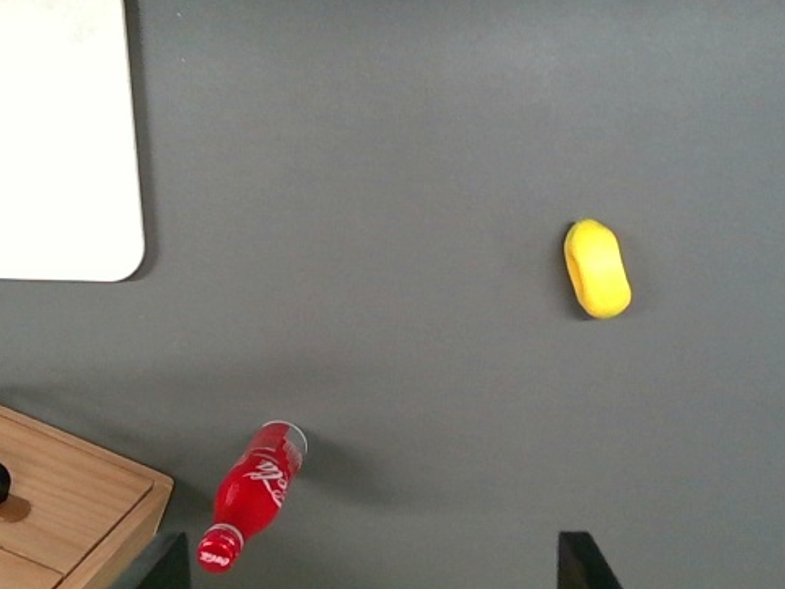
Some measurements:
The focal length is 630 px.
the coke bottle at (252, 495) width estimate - 5 cm
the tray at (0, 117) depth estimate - 54 cm
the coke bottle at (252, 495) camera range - 49 cm
